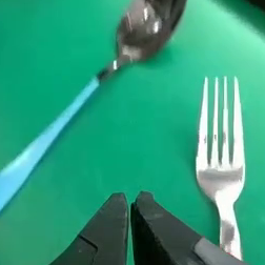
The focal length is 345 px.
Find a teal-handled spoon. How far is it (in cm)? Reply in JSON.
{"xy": [72, 114], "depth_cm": 25.5}
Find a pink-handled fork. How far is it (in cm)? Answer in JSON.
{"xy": [220, 166], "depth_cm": 22.2}
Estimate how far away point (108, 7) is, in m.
0.304
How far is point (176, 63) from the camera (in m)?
0.266
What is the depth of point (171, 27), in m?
0.270
